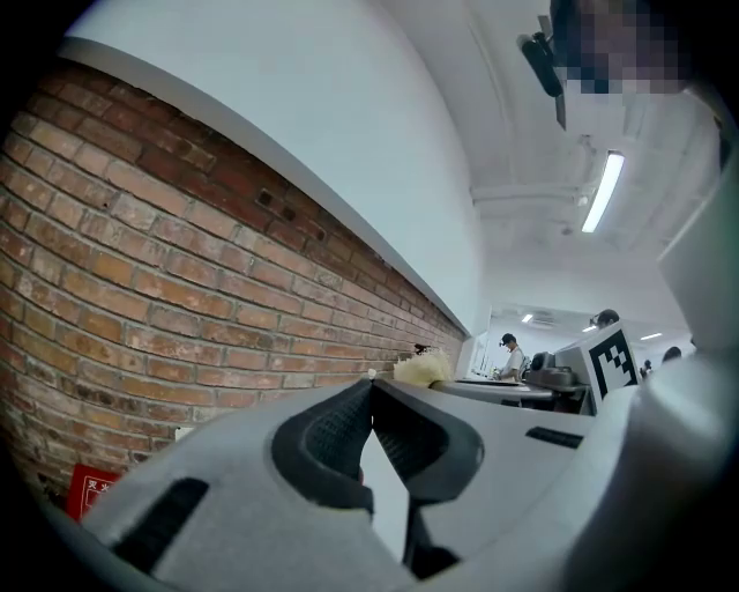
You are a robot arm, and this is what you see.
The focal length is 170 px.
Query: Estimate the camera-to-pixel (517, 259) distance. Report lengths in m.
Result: 2.420 m.
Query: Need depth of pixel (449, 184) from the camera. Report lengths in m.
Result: 1.005 m.
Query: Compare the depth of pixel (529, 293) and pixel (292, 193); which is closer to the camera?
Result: Pixel (292, 193).
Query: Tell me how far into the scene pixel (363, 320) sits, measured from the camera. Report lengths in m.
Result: 0.712 m.
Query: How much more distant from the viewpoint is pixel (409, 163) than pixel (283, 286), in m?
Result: 0.158 m.
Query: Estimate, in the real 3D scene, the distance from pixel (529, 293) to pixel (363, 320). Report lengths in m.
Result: 3.022 m.
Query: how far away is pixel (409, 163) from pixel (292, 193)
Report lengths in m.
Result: 0.488 m.
